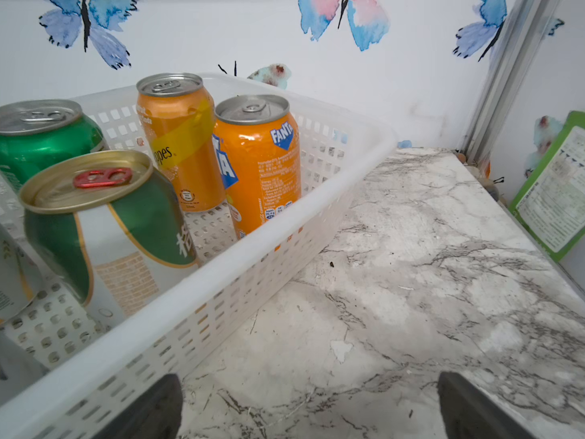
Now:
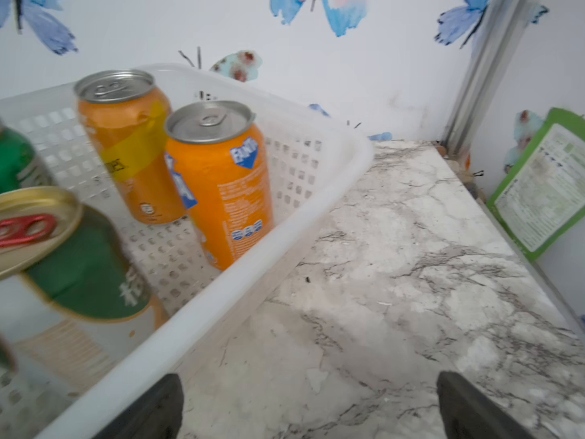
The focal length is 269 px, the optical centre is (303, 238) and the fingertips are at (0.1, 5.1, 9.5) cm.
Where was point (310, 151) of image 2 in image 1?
[337, 143]
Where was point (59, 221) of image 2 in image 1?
[134, 173]
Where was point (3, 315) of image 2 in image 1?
[91, 237]
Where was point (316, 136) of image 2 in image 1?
[343, 129]
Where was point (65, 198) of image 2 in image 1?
[137, 160]
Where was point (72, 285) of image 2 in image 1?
[141, 227]
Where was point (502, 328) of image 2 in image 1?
[526, 315]
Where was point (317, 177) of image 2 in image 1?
[342, 165]
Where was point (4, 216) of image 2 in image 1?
[92, 169]
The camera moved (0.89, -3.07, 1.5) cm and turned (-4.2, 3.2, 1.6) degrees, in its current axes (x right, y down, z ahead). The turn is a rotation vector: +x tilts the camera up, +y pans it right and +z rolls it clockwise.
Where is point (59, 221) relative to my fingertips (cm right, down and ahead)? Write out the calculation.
Same point in image 1: (134, 173)
Lens distortion: small, but non-square pixels can throw off triangulation
Depth: about 11.3 cm
Right of the camera = (x - centre x) * depth / focal length = (59 - 303) * 11.3 / 269 = -10.2 cm
Down from the camera = (y - centre y) * depth / focal length = (221 - 238) * 11.3 / 269 = -0.7 cm
Offset = (right, down, depth) - fingertips = (-10.2, -0.7, 11.3) - (0.1, 5.1, 9.5) = (-10.3, -5.8, 1.8) cm
Between the fingers? no
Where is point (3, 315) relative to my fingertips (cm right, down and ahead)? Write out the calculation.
Same point in image 1: (91, 237)
Lens distortion: small
Corrected for the turn = (91, 237) rotated by (4.2, -3.2, -1.6) degrees = (65, 223)
Parallax in y = 223 - 315 = -92 px
Pixels from centre = 223 - 238 = -15 px
Depth = (focal length * move down - pixels from centre * move ahead) / parallax = (269 * (-3.07) - (-15) * 1.5) / (-92) = (-825.83 - (-22.5)) / (-92) = -803.33 / (-92) = 8.7 cm
Right of the camera: about -9.8 cm
Down from the camera: about 2.3 cm
Offset = (right, down, depth) - fingertips = (-9.8, 2.3, 8.7) - (0.1, 5.1, 9.5) = (-9.9, -2.8, -0.8) cm
Between the fingers? no
